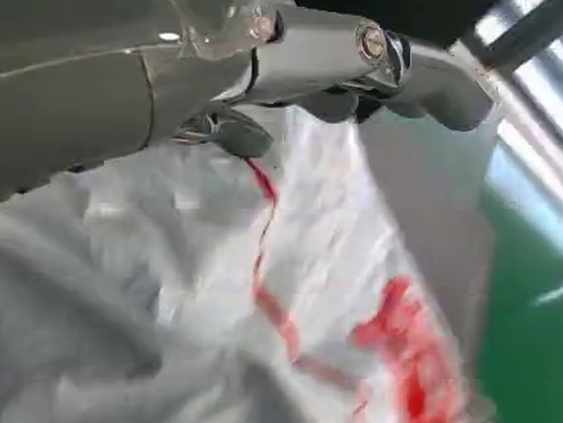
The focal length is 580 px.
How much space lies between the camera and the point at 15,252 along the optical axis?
0.610 ft

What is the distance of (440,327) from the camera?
0.311 m

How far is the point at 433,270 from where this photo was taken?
35.3 centimetres

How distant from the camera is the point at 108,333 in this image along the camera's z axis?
18.7 centimetres

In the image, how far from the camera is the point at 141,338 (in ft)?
0.630

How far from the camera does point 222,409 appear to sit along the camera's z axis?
0.632 feet

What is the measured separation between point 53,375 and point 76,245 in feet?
0.165

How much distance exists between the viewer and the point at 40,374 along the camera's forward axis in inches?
6.50

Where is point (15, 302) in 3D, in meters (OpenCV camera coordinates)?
(-0.078, 0.027, 0.175)

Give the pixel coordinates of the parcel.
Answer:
(214,373)

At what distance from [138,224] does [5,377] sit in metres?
0.080

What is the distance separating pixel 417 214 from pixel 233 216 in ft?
0.562

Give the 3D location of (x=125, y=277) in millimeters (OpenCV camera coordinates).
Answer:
(-53, 23, 204)

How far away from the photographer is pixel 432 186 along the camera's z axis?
431 mm
